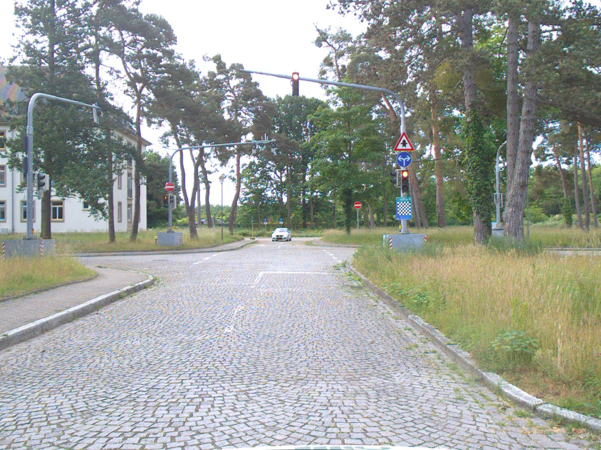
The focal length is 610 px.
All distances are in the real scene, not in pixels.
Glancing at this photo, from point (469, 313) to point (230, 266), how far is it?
52.1 feet

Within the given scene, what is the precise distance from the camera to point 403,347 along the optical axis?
8.04 meters

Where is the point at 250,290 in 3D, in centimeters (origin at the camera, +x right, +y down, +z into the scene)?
(-115, 145, 1400)

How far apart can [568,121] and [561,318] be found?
70.3ft

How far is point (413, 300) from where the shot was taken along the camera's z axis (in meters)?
11.1

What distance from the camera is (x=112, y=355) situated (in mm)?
7484

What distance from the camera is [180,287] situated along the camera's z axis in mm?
16003

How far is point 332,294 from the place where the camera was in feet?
45.3

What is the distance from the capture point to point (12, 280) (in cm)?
1378

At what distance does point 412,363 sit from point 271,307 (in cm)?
475

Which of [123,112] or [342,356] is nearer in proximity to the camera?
[342,356]

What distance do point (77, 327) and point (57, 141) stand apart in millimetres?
28377

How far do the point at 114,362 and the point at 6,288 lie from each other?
7.23 metres

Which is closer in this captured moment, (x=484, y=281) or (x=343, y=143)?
(x=484, y=281)

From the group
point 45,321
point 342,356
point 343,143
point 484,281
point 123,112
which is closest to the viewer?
point 342,356

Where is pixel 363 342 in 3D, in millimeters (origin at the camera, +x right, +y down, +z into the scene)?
(852, 1517, 8167)

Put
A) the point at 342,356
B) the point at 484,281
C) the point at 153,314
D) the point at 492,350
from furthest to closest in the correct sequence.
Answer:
the point at 153,314 → the point at 484,281 → the point at 342,356 → the point at 492,350

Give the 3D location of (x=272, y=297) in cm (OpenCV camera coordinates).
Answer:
(-59, 148, 1305)

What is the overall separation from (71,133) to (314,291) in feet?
90.8

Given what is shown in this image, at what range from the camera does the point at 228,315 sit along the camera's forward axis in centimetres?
1040

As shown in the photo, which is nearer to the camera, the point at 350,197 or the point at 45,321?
the point at 45,321

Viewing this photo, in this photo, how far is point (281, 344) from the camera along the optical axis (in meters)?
7.96

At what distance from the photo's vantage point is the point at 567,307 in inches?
295
